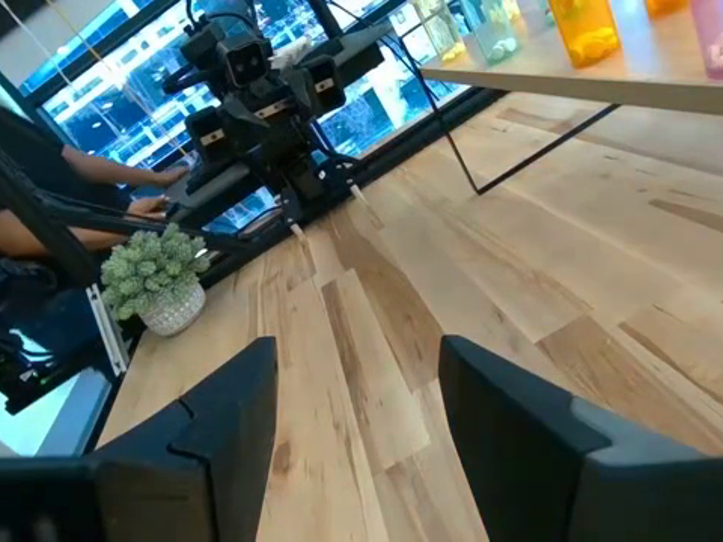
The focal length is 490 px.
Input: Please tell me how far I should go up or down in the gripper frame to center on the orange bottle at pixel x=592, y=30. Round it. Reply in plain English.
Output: The up/down move of the end effector in its own frame that lines it up with the orange bottle at pixel x=592, y=30 is 3 in up.
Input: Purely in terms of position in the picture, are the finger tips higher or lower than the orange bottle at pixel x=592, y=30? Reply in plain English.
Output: The finger tips are lower in the picture.
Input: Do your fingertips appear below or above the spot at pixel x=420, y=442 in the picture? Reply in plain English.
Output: In the picture, the fingertips are above the spot at pixel x=420, y=442.
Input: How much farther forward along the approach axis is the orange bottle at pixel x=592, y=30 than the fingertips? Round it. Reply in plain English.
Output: In the pointing direction, the distance still to close between the jaws and the orange bottle at pixel x=592, y=30 is 6 in.
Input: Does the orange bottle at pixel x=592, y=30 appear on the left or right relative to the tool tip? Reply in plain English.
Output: To line up with the orange bottle at pixel x=592, y=30, the gripper must shift right.
